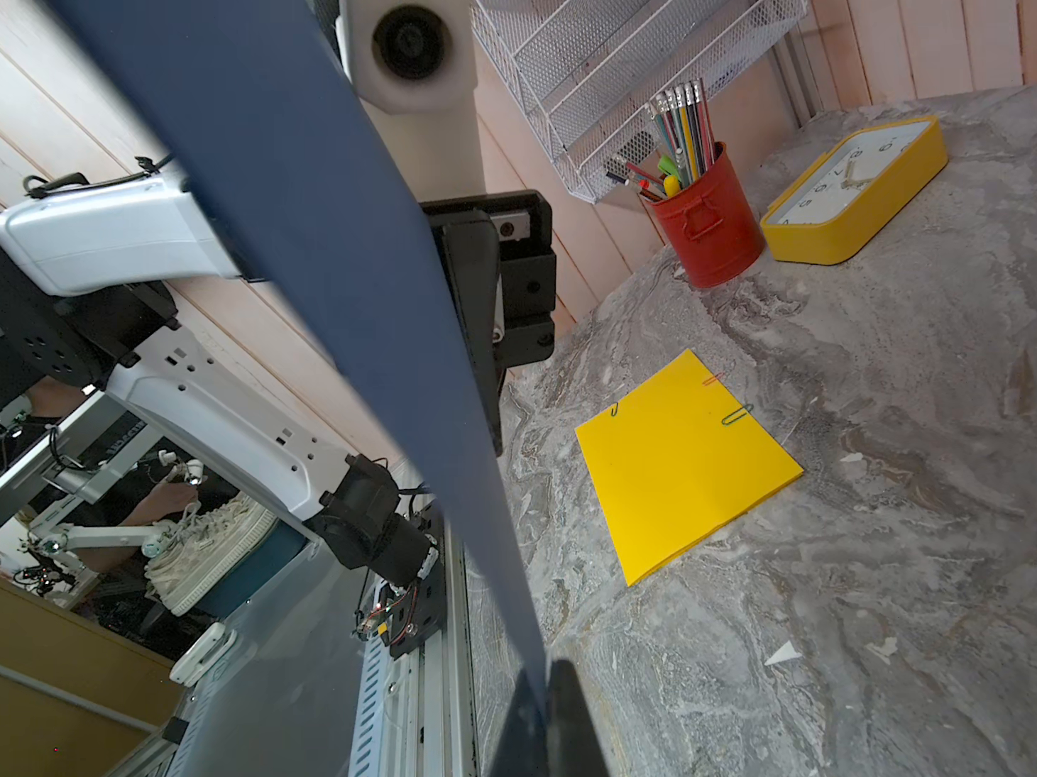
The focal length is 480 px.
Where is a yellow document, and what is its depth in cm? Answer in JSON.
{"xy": [688, 463], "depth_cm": 41.5}
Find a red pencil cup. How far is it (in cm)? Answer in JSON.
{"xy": [707, 220], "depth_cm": 51.9}
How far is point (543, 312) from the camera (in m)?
0.176
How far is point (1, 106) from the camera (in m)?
0.574
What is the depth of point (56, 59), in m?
0.565
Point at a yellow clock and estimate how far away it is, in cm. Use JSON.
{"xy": [835, 208], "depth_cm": 44.1}
